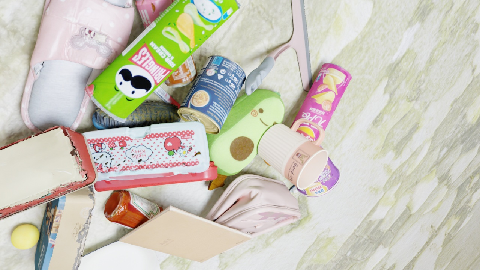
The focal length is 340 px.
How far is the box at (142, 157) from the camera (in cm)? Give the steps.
Edge pixels: (92, 161), (209, 149)
True span across the view ≈ 19.0 cm
Span in pixels = √((209 − 92)² + (161 − 149)²) = 118 px
Distance = focal length × true span ÷ span in pixels = 340 × 19.0 ÷ 118 = 54.7 cm
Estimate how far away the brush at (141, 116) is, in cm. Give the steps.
Edge pixels: (92, 120), (177, 109)
True span across the view ≈ 14.5 cm
Span in pixels = √((177 − 92)² + (120 − 109)²) = 86 px
Distance = focal length × true span ÷ span in pixels = 340 × 14.5 ÷ 86 = 57.3 cm
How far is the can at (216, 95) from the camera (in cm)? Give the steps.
Edge pixels: (223, 56), (188, 121)
True span across the view ≈ 12.2 cm
Span in pixels = √((223 − 188)² + (121 − 56)²) = 74 px
Distance = focal length × true span ÷ span in pixels = 340 × 12.2 ÷ 74 = 56.1 cm
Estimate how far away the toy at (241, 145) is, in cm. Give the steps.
Edge pixels: (282, 100), (208, 189)
True span across the view ≈ 22.6 cm
Span in pixels = √((282 − 208)² + (189 − 100)²) = 116 px
Distance = focal length × true span ÷ span in pixels = 340 × 22.6 ÷ 116 = 66.2 cm
